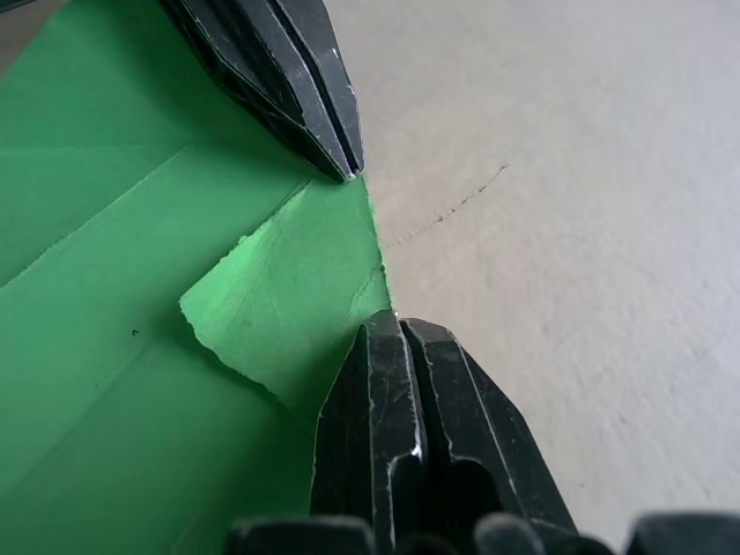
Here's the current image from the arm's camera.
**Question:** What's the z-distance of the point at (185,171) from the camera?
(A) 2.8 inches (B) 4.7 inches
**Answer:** (B)

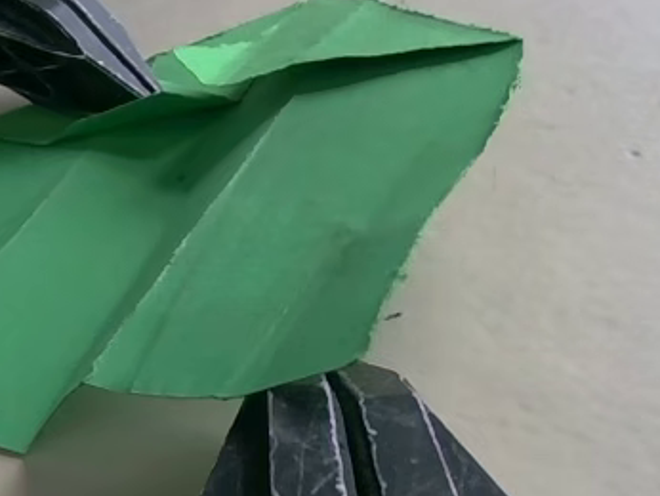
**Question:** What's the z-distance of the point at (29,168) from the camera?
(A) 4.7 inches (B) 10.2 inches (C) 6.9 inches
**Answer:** (C)

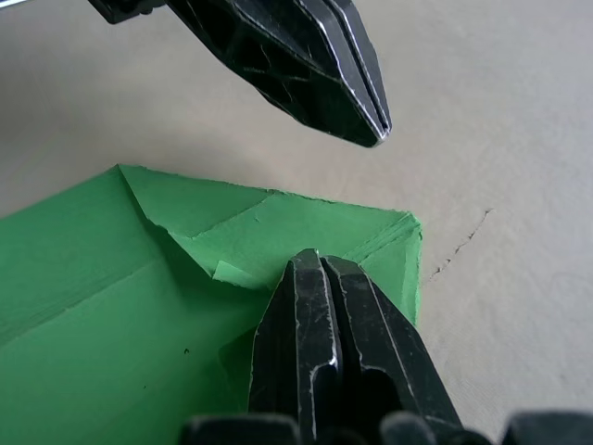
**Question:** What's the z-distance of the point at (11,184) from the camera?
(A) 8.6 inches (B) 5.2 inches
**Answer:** (B)

